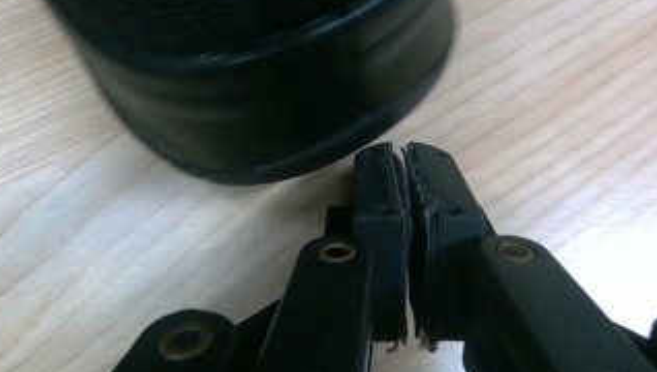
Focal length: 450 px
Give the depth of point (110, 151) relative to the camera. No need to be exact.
About 12 cm.
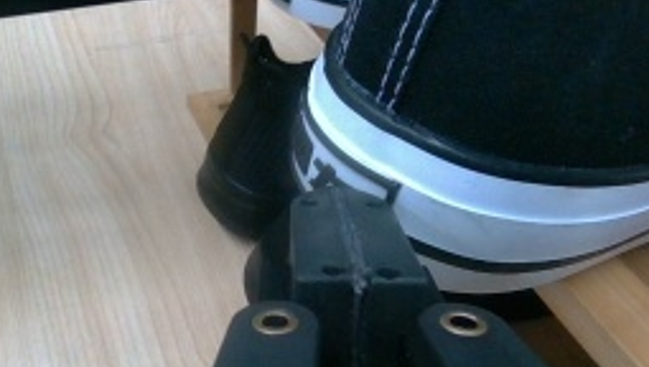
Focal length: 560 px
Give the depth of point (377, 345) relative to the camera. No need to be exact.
About 8 cm.
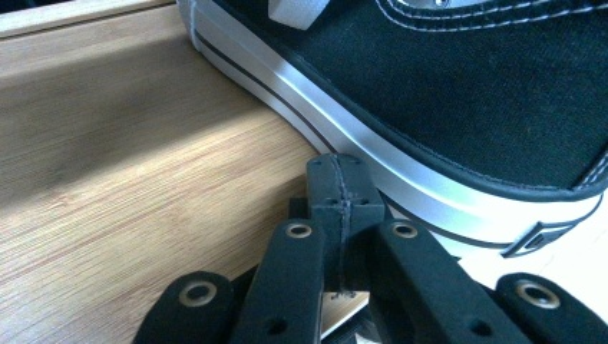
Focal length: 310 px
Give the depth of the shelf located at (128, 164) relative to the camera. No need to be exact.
About 12 cm.
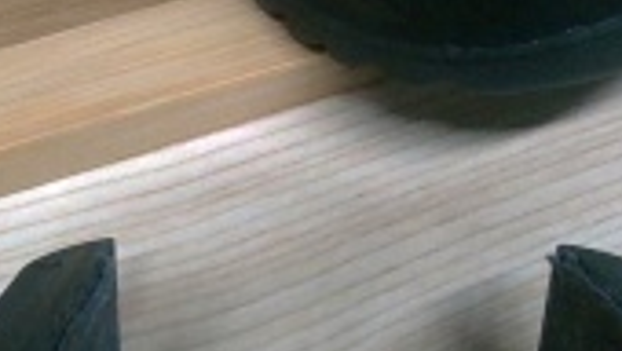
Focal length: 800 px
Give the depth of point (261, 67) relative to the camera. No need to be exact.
About 13 cm.
